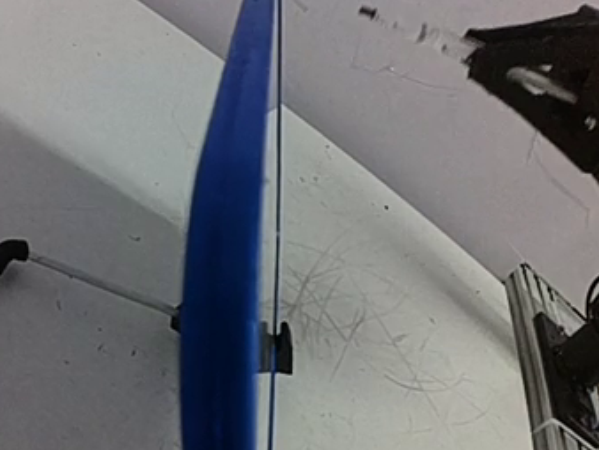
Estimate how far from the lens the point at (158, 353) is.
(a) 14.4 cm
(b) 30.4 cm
b
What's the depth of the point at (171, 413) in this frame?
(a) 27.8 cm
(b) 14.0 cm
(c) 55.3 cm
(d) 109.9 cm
a
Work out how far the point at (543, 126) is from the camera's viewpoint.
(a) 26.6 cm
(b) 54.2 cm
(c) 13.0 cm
a
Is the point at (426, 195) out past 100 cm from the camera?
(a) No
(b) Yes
a
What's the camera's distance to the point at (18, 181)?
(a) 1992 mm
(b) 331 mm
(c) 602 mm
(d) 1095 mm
b
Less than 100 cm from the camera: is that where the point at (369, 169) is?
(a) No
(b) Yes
b
